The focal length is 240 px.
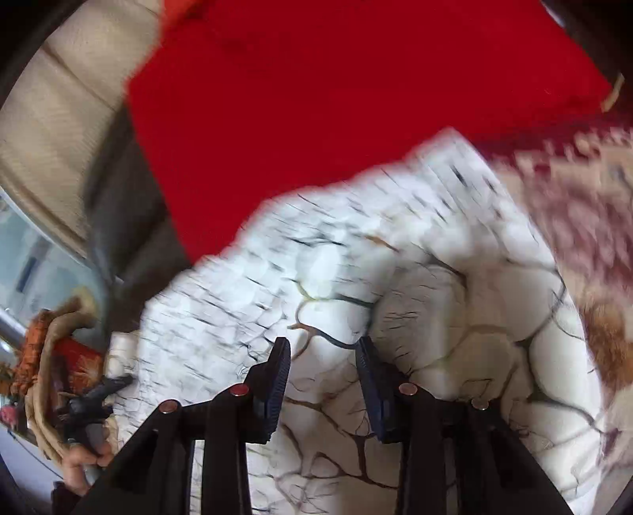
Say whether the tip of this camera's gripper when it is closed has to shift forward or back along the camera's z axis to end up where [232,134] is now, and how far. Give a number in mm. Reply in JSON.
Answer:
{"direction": "forward", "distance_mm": 149}

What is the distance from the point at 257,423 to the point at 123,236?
0.678 m

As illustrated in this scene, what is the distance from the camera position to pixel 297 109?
0.255 metres

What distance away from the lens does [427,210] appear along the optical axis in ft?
0.504

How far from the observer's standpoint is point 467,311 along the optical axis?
4.00 inches

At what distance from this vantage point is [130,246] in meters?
0.499

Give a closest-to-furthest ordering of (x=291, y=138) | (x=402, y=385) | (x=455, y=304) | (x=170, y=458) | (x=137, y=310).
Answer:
(x=170, y=458) → (x=402, y=385) → (x=455, y=304) → (x=291, y=138) → (x=137, y=310)

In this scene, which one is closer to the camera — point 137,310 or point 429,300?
point 429,300

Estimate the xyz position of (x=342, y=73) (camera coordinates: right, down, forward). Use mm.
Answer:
(27, -254, 221)

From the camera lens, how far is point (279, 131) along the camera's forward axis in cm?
27.2

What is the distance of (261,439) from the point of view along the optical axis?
2.69 inches

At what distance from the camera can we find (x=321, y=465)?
102 millimetres

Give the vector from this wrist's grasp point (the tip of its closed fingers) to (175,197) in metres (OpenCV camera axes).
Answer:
(-0.229, -0.163, 0.187)

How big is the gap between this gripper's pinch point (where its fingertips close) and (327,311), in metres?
0.030

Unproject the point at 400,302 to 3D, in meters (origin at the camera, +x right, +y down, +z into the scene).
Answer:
(0.044, 0.013, 0.129)

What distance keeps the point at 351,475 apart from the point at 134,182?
626 millimetres

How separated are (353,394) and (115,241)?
0.739 meters

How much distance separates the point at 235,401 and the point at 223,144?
33.1 cm

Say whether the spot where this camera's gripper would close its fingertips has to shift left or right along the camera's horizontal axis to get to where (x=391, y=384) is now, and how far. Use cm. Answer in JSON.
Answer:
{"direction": "right", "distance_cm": 2.4}

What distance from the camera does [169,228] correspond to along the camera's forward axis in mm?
421

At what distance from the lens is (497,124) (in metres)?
0.195

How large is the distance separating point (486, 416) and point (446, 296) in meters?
0.069

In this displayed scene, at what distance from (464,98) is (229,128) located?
312 millimetres

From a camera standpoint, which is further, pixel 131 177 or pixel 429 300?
pixel 131 177

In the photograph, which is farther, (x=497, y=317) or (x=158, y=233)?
(x=158, y=233)

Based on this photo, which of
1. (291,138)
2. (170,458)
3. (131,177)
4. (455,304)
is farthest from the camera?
(131,177)

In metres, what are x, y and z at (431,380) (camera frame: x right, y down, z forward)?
(0.049, 0.045, 0.094)
